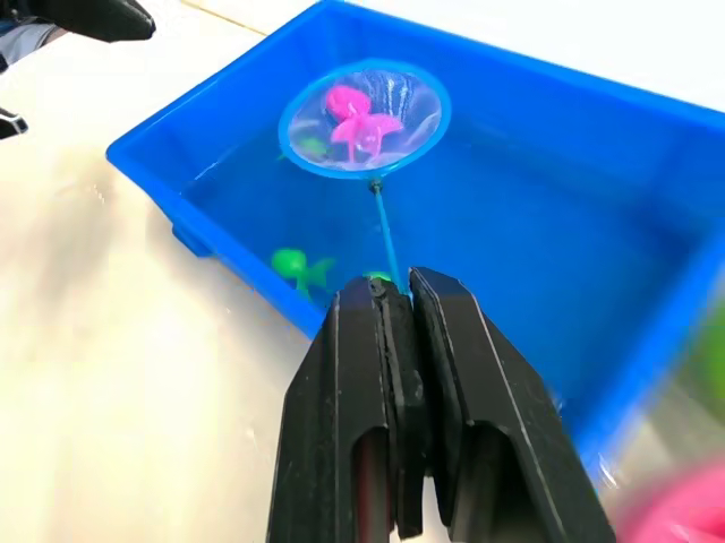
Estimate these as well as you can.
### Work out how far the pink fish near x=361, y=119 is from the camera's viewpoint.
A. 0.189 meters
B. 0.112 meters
A. 0.189 meters

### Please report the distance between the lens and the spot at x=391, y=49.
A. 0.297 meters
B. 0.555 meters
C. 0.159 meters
A. 0.297 meters

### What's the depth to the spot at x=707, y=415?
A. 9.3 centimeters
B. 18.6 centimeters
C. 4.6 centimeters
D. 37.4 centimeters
B. 18.6 centimeters

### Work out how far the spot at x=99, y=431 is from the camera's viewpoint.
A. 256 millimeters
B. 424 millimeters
A. 256 millimeters

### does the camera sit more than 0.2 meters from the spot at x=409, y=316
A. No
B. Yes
A. No

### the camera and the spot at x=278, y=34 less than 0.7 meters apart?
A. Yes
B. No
A. Yes

